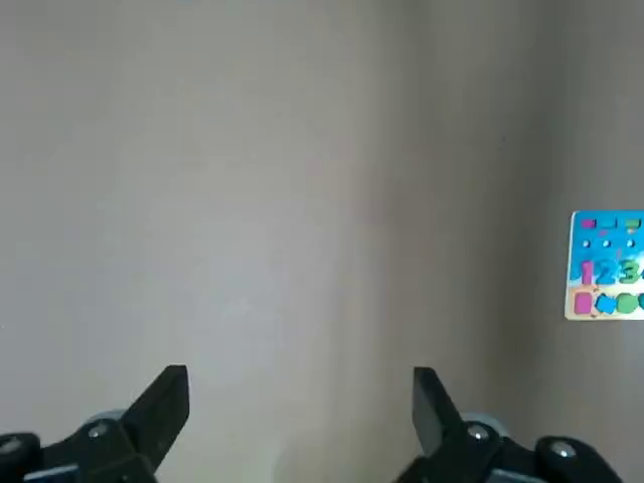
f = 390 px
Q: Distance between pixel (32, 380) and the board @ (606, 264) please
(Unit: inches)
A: Close to 38.2 inches.
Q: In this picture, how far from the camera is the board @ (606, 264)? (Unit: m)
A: Roughly 0.623 metres.
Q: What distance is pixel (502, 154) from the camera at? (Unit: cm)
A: I'd estimate 60.5 centimetres.
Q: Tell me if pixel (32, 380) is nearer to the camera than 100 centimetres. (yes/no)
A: yes
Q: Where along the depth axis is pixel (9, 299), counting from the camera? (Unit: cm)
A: About 63.8 centimetres.
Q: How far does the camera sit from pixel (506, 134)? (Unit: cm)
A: Pixel (506, 134) sits about 60.1 centimetres away.
